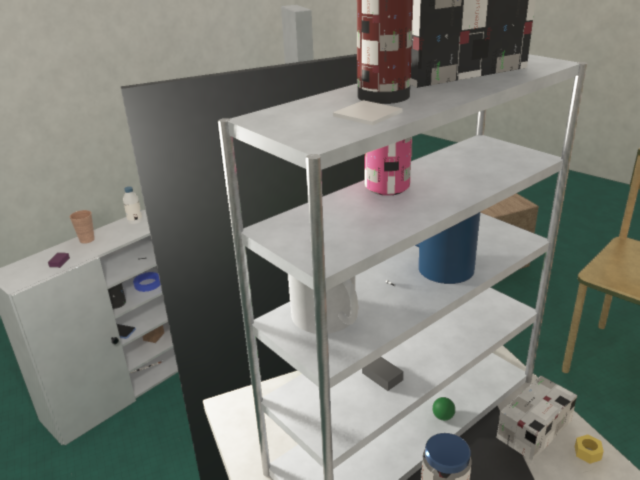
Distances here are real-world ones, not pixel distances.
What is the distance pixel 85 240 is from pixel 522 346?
6.042 ft

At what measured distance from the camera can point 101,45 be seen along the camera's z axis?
3115mm

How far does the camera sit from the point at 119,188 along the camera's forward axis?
3.453m

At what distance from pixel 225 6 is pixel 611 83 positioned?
8.078 ft

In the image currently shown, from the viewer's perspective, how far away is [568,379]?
2436mm

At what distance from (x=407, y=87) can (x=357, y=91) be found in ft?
0.245

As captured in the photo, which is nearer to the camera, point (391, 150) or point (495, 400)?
point (391, 150)

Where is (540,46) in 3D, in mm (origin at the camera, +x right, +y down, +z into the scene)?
(1483, -1301, 4058)

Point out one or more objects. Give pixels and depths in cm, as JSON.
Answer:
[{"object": "jar", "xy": [446, 458], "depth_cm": 81.9}, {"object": "nut", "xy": [587, 453], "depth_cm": 97.1}]

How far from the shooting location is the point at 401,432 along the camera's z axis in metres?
1.027

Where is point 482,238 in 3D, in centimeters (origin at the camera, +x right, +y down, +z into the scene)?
(27.3, -0.3, 101.2)

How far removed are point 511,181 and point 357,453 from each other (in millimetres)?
500

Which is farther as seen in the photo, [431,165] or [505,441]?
[505,441]

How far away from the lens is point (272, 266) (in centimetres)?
146.0

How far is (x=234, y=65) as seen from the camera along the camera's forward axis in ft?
12.404

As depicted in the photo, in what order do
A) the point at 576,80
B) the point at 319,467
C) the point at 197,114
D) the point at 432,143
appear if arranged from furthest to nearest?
the point at 432,143
the point at 197,114
the point at 319,467
the point at 576,80

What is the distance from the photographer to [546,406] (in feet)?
3.293

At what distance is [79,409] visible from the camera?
223.2 centimetres
